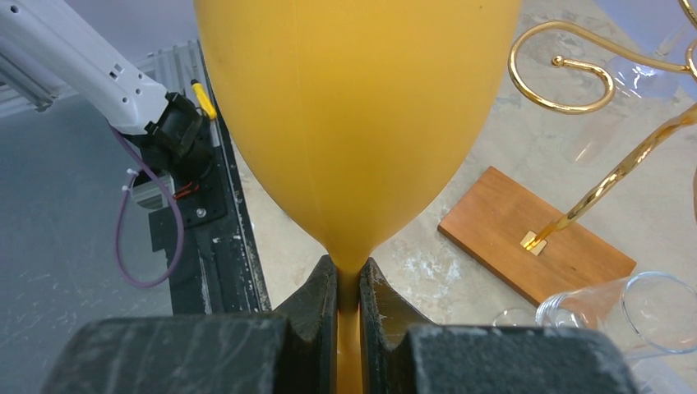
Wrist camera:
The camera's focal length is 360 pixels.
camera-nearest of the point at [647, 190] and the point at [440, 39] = The point at [440, 39].
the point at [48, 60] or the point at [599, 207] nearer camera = The point at [48, 60].
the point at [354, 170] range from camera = 78 mm.
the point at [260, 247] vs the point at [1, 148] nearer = The point at [260, 247].
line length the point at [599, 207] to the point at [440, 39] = 532 mm.
